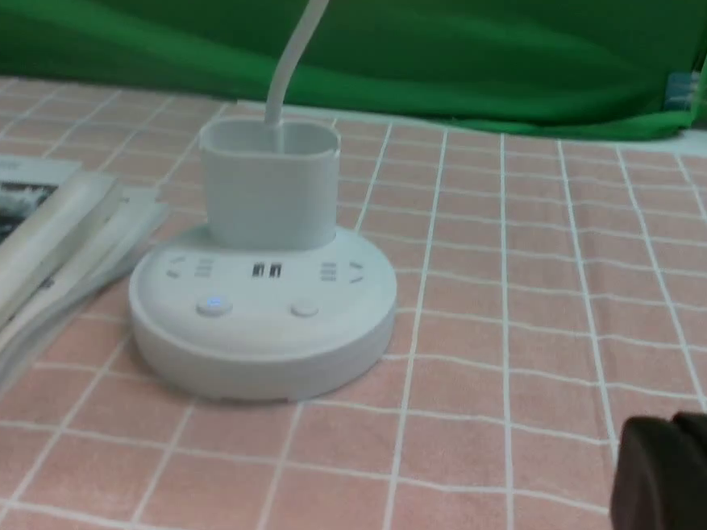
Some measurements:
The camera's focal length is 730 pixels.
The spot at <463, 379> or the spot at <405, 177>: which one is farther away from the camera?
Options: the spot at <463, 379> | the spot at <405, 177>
the spot at <405, 177>
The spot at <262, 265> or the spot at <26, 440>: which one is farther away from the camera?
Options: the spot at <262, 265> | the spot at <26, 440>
the spot at <262, 265>
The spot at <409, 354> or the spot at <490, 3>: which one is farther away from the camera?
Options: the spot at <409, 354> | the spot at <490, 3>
the spot at <490, 3>
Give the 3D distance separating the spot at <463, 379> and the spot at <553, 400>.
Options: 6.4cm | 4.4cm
4.4cm
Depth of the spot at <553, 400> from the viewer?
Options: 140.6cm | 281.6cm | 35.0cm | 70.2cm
35.0cm
